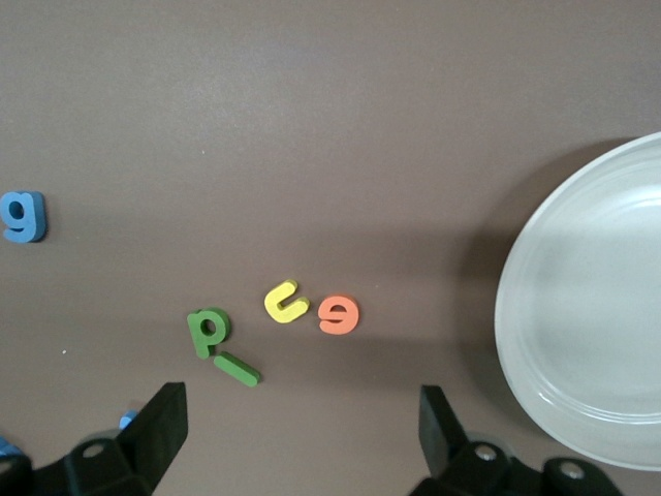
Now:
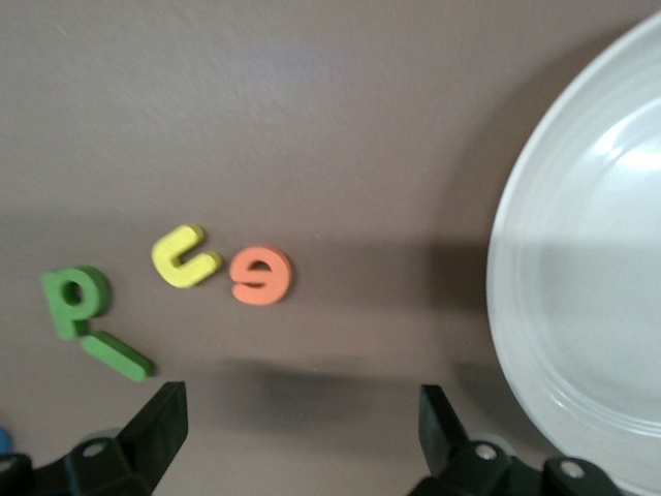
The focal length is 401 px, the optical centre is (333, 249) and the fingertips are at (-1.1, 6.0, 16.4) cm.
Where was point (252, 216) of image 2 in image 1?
[332, 273]
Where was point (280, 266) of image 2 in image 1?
[352, 308]
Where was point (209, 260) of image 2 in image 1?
[302, 304]
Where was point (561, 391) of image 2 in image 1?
[548, 391]
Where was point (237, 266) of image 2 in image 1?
[322, 308]
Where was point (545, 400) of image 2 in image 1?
[538, 398]
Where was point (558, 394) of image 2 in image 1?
[545, 393]
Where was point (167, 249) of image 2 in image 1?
[274, 297]
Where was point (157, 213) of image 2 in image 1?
[266, 270]
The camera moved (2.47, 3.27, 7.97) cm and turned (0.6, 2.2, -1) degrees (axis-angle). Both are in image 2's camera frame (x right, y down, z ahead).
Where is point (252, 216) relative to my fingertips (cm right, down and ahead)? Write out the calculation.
In image 1: (332, 273)
Lens distortion: small
Without the rotation = (332, 273) rotated by (-0.6, -2.2, 1) degrees = (316, 277)
Parallax in x = 316 - 252 = 64 px
Pixels from centre = 316 - 333 = -17 px
Depth = (focal length × move right - pixels from centre × move ahead) / parallax = (401 × 2.47 - (-17) × 7.97) / 64 = (990.47 - (-135.49)) / 64 = 1125.96 / 64 = 17.6 cm
Right of the camera = (x - centre x) × depth / focal length = (252 - 333) × 17.6 / 401 = -3.6 cm
Down from the camera = (y - centre y) × depth / focal length = (216 - 249) × 17.6 / 401 = -1.4 cm
From the fingertips = (right, down, depth) - fingertips = (-3.6, -1.4, 17.6) - (-1.1, 6.0, 16.4) = (-2.5, -7.4, 1.2) cm
Between the fingers? no
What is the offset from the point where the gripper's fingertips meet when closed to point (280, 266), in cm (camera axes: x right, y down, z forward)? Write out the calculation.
In image 1: (352, 308)
Lens distortion: small
Without the rotation = (352, 308) rotated by (-0.6, -2.2, 1) degrees = (336, 312)
Parallax in x = 336 - 280 = 56 px
Pixels from centre = 336 - 333 = 3 px
Depth = (focal length × move right - pixels from centre × move ahead) / parallax = (401 × 2.47 - 3 × 7.97) / 56 = (990.47 - 23.91) / 56 = 966.56 / 56 = 17.3 cm
Right of the camera = (x - centre x) × depth / focal length = (280 - 333) × 17.3 / 401 = -2.3 cm
Down from the camera = (y - centre y) × depth / focal length = (266 - 249) × 17.3 / 401 = 0.7 cm
From the fingertips = (right, down, depth) - fingertips = (-2.3, 0.7, 17.3) - (-1.1, 6.0, 16.4) = (-1.2, -5.3, 0.9) cm
Between the fingers? no
